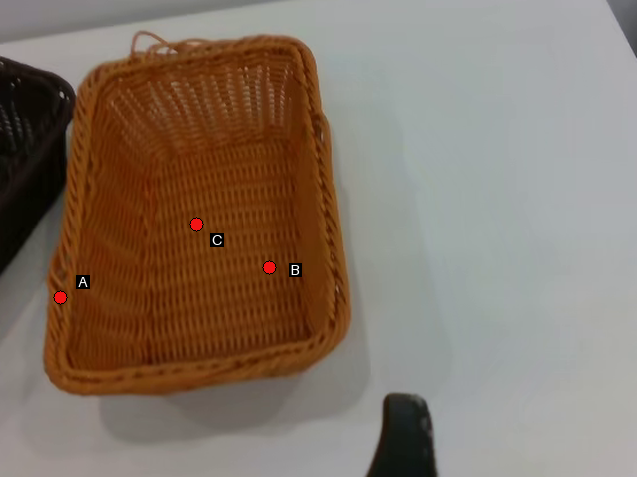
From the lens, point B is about 21.8 inches away.
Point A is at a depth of 18.6 inches.
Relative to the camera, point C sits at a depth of 23.1 inches.
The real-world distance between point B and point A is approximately 6.2 inches.
